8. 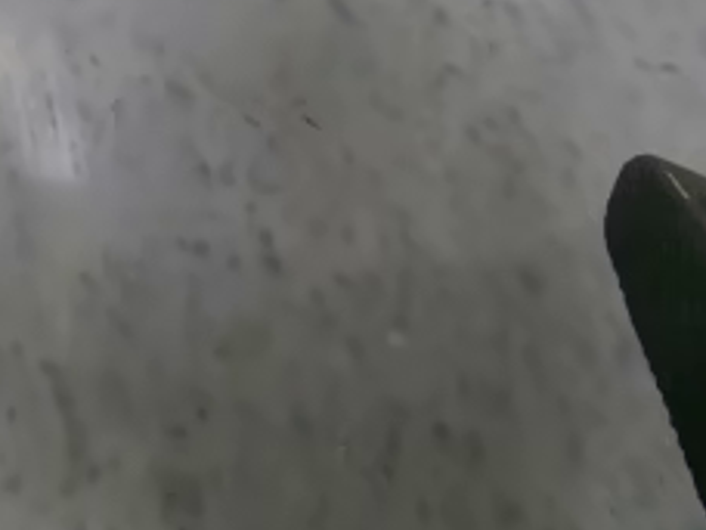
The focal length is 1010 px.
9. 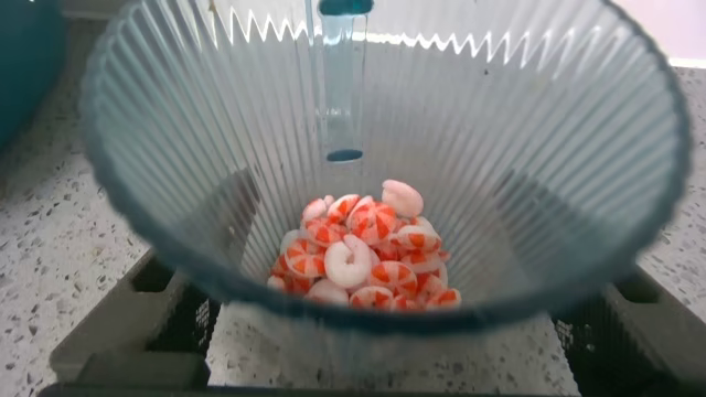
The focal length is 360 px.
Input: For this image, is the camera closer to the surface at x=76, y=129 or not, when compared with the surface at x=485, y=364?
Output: no
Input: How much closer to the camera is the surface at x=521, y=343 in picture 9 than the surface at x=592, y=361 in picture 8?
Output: 0.071 meters
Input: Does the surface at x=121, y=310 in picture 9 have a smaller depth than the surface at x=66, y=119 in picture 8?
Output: yes
